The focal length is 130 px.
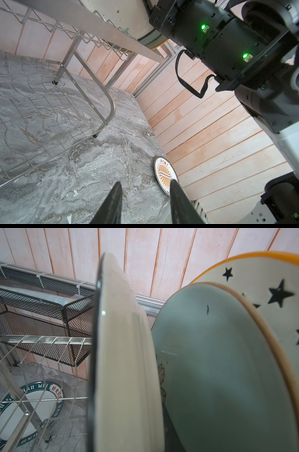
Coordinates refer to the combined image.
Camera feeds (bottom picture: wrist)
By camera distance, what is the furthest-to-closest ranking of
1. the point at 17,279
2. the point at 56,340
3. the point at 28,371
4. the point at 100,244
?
the point at 28,371, the point at 17,279, the point at 100,244, the point at 56,340

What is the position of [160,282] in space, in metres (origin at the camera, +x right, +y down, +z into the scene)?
(0.027, -0.134, 0.312)

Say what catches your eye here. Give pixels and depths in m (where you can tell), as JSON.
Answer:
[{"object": "star plate", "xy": [296, 315], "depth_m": 0.069}, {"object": "pale blue plate", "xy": [219, 373]}]

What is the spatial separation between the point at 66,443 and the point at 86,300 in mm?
393

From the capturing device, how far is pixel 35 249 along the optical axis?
33.0 centimetres

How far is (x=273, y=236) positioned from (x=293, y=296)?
273 millimetres

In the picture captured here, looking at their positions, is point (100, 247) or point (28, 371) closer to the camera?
point (100, 247)

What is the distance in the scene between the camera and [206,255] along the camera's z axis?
0.267 meters

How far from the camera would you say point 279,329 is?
76 mm

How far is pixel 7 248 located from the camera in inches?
13.40

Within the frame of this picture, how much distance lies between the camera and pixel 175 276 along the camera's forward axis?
29.9cm

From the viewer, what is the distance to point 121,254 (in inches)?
11.72

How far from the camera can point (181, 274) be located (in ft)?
0.966

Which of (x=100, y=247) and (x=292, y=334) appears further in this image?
(x=100, y=247)

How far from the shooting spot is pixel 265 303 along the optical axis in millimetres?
84

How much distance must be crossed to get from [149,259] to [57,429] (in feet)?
1.748

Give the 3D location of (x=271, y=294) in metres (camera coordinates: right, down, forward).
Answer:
(0.078, -0.027, 0.080)

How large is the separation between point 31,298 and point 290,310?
0.332 metres
